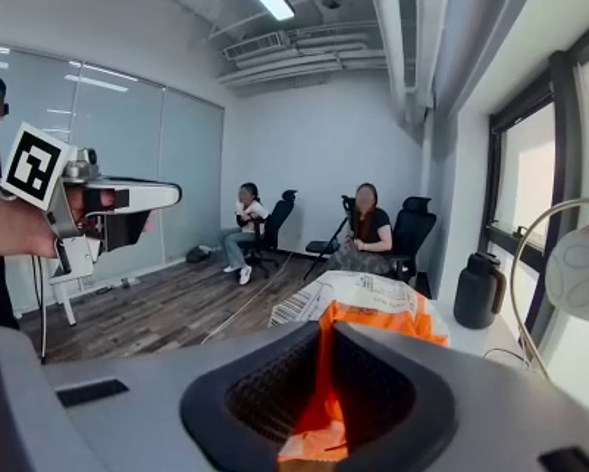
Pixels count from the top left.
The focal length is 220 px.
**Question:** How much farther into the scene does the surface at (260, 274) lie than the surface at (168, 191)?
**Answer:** 2.62m.

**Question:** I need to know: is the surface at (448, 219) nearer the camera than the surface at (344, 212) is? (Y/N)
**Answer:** Y.

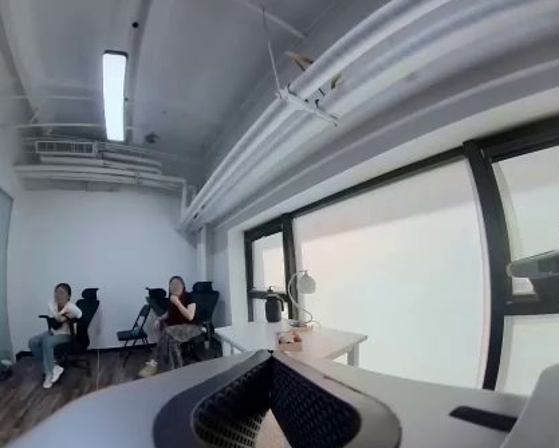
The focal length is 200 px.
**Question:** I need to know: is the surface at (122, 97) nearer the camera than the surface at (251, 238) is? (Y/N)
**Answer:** Y.

